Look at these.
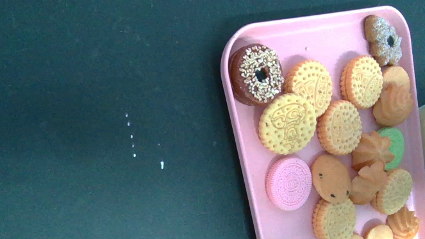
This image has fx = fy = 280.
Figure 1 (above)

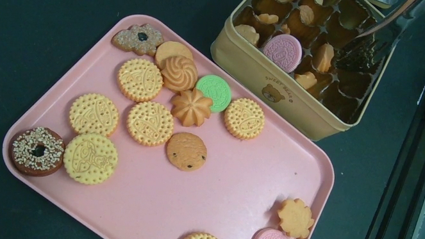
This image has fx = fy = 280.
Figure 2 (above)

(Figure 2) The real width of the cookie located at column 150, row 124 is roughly two inches.
